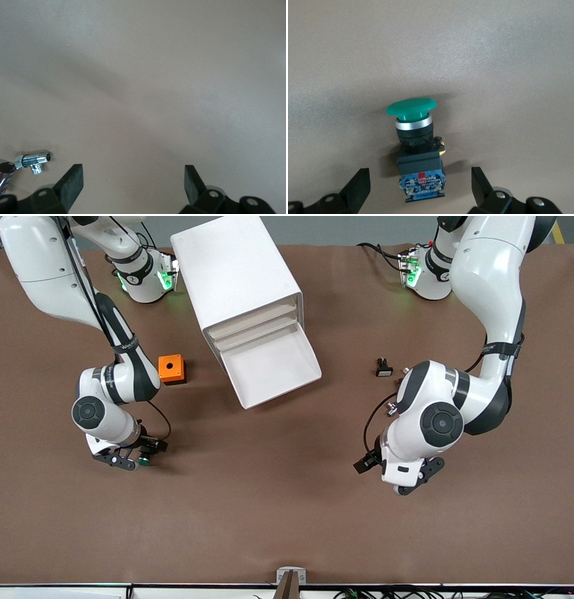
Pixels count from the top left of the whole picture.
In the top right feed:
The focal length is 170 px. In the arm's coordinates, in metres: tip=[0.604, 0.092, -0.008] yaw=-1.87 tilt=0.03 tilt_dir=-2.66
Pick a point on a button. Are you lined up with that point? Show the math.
Button: pixel (418, 148)
Going straight down, the gripper lands at: (420, 170)
Error right in the image ≈ 0.000 m
Error up in the image ≈ 0.034 m
Image right, in the arm's axes = (cos(yaw), sin(yaw)) = (cos(-1.87), sin(-1.87)) = (-0.295, -0.956)
Image up, in the arm's axes = (-sin(yaw), cos(yaw)) = (0.956, -0.295)
Move = error right * image right + error up * image up = 0.000 * (-0.295, -0.956) + 0.034 * (0.956, -0.295) = (0.033, -0.010) m
Goal = tip + move = (0.604, 0.092) + (0.033, -0.010) = (0.637, 0.082) m
Distance to move = sqrt(0.033^2 + (-0.010)^2) = 0.034 m
Lined up (within 0.02 m)? 0.034 >= 0.02, so no
